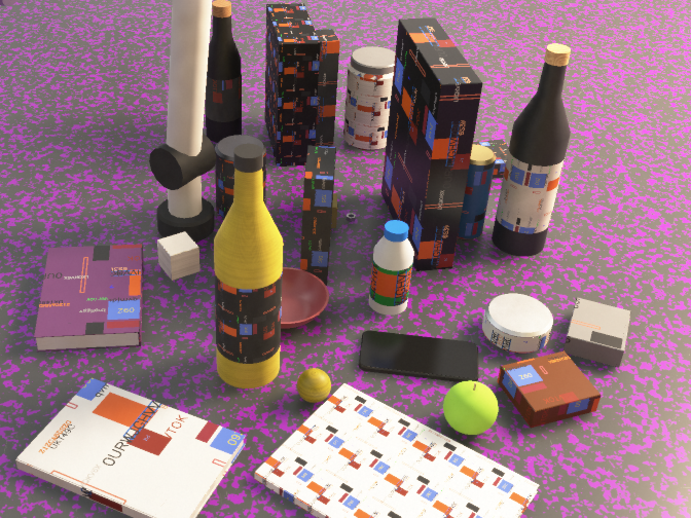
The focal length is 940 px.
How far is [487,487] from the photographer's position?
3.268ft

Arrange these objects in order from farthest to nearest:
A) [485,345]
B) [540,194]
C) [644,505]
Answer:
[540,194] > [485,345] > [644,505]

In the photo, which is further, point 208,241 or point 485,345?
point 208,241

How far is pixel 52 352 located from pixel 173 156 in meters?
0.302

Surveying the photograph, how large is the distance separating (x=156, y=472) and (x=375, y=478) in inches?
9.08

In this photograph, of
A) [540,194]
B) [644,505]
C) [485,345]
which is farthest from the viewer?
[540,194]

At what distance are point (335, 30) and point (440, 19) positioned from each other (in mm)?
244

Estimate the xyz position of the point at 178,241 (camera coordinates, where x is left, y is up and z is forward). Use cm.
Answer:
(22.6, 2.4, 126.1)

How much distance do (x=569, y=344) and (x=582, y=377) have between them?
0.073 m

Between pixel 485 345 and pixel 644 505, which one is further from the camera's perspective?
pixel 485 345

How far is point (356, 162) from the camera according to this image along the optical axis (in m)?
1.537

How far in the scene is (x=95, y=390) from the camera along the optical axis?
1066 millimetres

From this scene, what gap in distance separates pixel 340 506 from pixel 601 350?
0.407m

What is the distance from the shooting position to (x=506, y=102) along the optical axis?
1744mm

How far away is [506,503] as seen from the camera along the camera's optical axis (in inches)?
38.64

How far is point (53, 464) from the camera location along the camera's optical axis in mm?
975

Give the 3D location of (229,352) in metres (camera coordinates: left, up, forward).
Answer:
(0.133, -0.107, 1.076)

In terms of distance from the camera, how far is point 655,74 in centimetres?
187.8

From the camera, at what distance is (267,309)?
1043 millimetres

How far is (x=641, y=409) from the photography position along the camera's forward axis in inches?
44.17

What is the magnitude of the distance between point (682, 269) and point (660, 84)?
61.5cm

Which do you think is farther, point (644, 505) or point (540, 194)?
point (540, 194)

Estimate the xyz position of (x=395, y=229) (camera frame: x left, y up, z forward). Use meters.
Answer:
(-0.062, 0.037, 1.173)
